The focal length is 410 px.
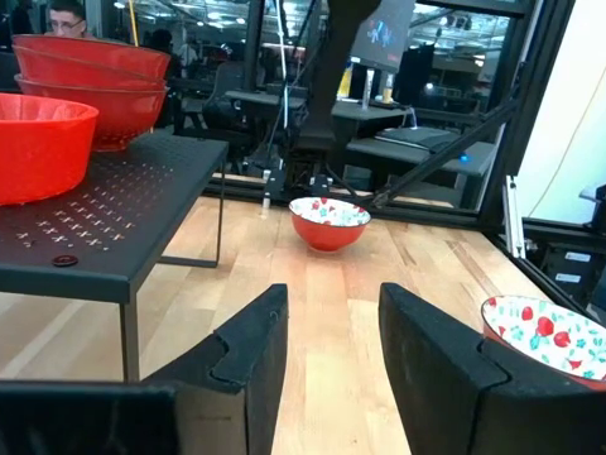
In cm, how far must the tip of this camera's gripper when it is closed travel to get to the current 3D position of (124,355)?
12.2

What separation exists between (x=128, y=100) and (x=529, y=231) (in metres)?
0.616

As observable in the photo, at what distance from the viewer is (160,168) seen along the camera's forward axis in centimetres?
32.1

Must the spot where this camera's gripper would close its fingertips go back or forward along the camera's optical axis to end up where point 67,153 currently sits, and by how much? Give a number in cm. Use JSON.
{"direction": "forward", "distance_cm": 12.4}

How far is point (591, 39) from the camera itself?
37.15 inches

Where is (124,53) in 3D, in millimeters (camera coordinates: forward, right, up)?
(325, -145, 140)

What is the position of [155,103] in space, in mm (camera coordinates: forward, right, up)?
(373, -136, 115)

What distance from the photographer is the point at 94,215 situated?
0.215 meters

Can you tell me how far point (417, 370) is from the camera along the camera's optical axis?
0.261ft

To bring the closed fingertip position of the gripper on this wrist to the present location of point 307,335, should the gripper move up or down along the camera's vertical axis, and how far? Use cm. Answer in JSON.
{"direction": "down", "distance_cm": 8.6}

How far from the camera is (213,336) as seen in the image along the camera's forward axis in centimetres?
7.5

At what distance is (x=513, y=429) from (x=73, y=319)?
407mm

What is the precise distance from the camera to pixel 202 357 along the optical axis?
0.218ft

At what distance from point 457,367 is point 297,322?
36.4 centimetres

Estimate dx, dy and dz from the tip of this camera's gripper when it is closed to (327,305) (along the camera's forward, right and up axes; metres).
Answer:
(0.348, 0.020, -0.067)

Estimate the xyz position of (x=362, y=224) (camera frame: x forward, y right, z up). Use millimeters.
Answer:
(568, 82, 4)

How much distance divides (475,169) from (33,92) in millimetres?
731

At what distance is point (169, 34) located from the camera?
2.634 meters

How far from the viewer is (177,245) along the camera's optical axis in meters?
0.550

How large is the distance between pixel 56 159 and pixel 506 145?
65.2cm

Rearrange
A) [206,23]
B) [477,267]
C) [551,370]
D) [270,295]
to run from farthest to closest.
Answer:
[206,23]
[477,267]
[270,295]
[551,370]

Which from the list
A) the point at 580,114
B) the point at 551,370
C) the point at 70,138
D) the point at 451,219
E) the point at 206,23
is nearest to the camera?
the point at 551,370

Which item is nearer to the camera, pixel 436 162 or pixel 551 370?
pixel 551 370

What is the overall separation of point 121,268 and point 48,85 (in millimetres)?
229

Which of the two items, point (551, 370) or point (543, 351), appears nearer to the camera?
point (551, 370)

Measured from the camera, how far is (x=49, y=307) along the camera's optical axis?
385 mm
